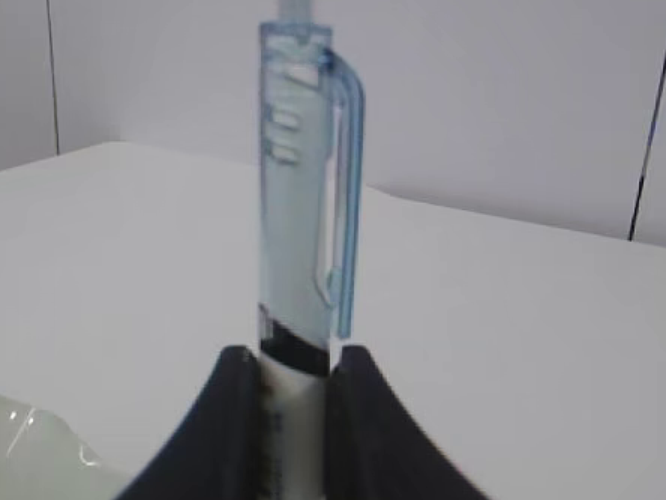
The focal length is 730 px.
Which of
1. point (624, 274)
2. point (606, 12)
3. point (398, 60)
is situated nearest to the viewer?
point (624, 274)

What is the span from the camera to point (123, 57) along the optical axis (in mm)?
1039

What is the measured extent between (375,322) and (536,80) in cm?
38.4

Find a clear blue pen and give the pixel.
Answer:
(297,259)

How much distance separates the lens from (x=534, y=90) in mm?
811

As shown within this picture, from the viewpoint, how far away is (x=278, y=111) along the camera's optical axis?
0.10 m

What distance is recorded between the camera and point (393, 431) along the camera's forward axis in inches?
3.58

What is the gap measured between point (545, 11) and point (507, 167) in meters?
0.17

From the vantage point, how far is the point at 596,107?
0.79 meters

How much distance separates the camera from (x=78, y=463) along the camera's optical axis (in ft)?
1.05

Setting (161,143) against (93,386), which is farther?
(161,143)

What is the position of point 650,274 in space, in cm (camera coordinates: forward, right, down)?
(69.4, 28.9, 2.1)

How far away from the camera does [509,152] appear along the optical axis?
84.4cm

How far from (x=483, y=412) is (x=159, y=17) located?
2.446 ft

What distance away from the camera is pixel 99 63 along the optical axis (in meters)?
1.06

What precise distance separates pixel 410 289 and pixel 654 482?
0.26m

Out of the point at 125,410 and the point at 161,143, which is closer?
the point at 125,410

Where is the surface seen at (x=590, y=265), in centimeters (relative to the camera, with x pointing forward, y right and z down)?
(70.6, 24.0, 1.3)
